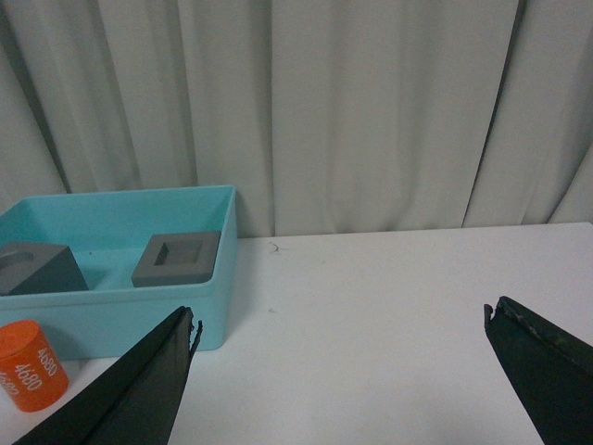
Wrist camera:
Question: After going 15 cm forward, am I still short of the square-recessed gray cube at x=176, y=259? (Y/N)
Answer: Y.

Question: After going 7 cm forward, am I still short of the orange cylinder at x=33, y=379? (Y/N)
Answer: Y.

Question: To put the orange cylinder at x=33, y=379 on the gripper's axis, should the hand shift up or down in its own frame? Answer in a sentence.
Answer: In the gripper frame, the vertical direction toward the orange cylinder at x=33, y=379 is down.

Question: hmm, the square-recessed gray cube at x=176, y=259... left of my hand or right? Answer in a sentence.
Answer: In the photo, the square-recessed gray cube at x=176, y=259 is found to the left of the gripper.

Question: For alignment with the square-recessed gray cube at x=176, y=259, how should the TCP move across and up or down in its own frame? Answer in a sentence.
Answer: The in-plane displacement from the gripper axis to the square-recessed gray cube at x=176, y=259 amounts to 15.6 cm to the left and 18.8 cm down.

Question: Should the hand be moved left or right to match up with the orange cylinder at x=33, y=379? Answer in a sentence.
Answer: To line up with the orange cylinder at x=33, y=379, the gripper must shift left.

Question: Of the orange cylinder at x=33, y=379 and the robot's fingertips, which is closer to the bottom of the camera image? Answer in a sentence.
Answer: The orange cylinder at x=33, y=379 is closer to the bottom edge than the robot's fingertips.

